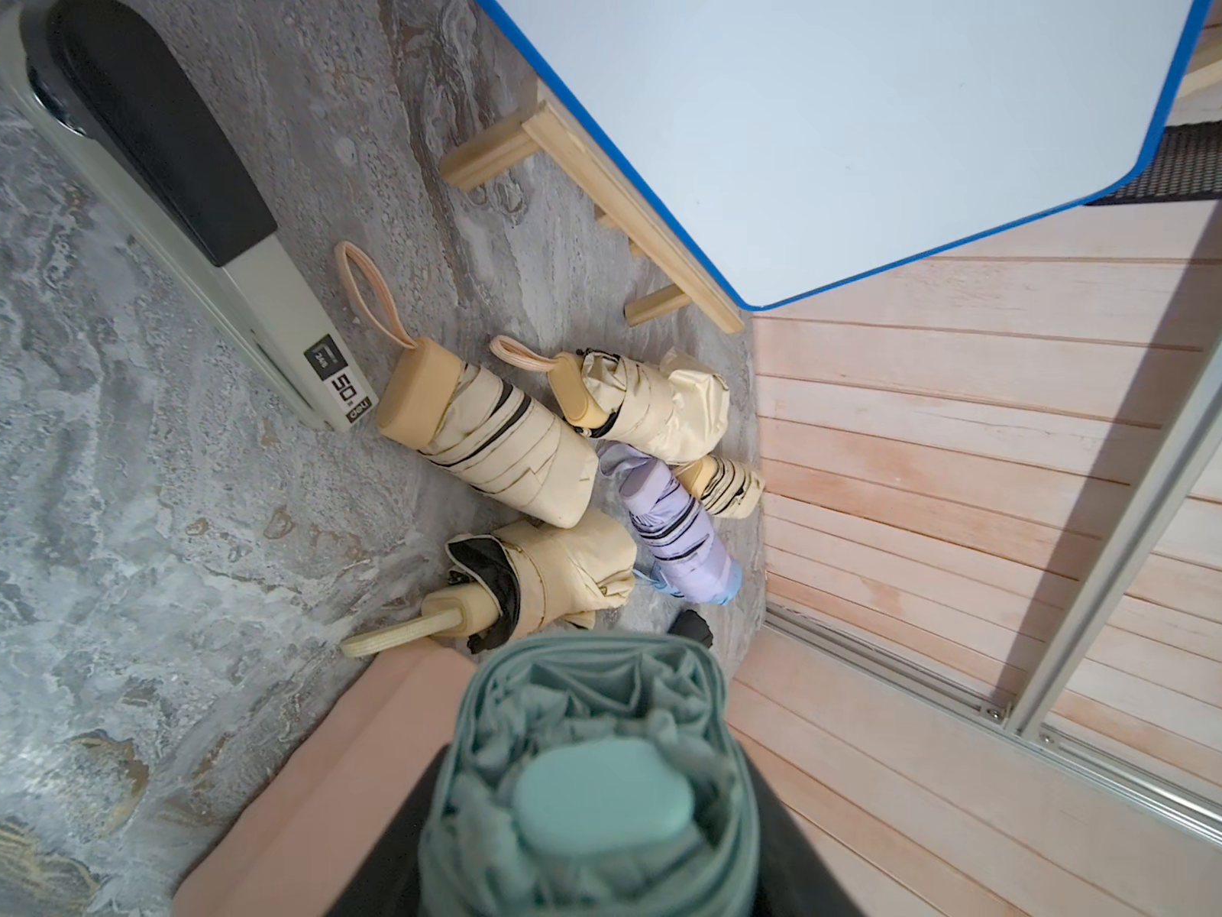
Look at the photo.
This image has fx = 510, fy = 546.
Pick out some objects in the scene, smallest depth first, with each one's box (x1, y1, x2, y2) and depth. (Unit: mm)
1. small black object: [20, 0, 277, 267]; 138 mm
2. white board: [479, 0, 1207, 309]; 241 mm
3. beige folded umbrella: [335, 242, 596, 528]; 286 mm
4. beige folded umbrella: [341, 507, 636, 658]; 321 mm
5. beige folded umbrella: [490, 335, 729, 465]; 391 mm
6. purple folded umbrella: [598, 441, 742, 604]; 485 mm
7. beige folded umbrella: [674, 455, 765, 518]; 542 mm

